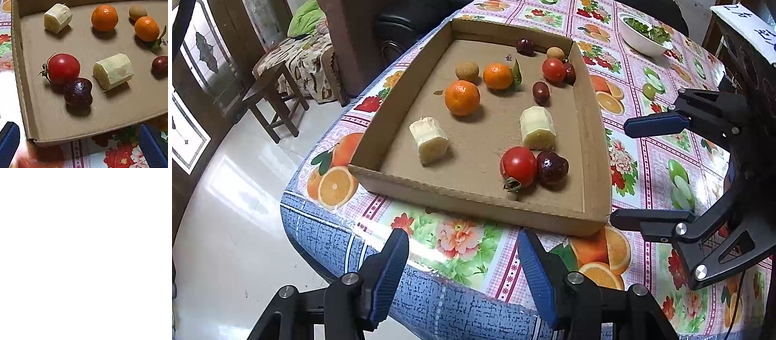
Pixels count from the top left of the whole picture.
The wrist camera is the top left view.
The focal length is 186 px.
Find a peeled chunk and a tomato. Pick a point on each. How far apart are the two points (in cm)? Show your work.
Peeled chunk: pixel (113, 71), depth ≈ 17.7 cm
Tomato: pixel (63, 68), depth ≈ 17.7 cm
Difference across the image ≈ 4.8 cm
Depth difference = 17.7 - 17.7 = 0.0 cm
Total distance = √(difference across the image² + depth difference²) = √(4.8² + 0.0²) = 4.8 cm
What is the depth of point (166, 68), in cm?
19.9
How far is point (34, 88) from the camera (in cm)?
19.4
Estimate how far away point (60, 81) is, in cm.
18.0
